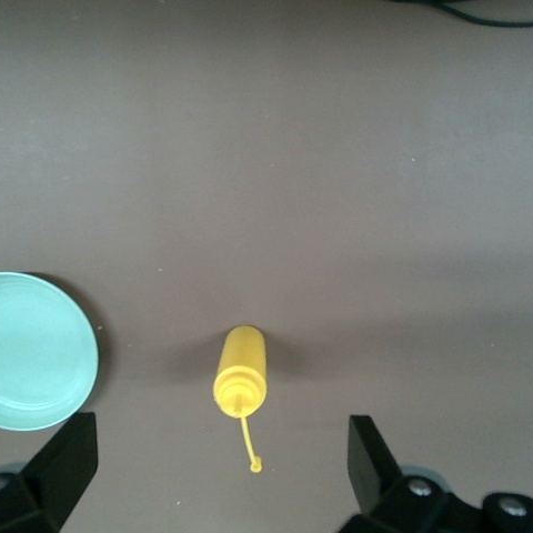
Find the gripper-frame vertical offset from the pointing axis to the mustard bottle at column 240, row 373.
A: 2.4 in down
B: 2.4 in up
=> A
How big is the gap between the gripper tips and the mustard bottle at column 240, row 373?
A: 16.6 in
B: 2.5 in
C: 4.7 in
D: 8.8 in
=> D
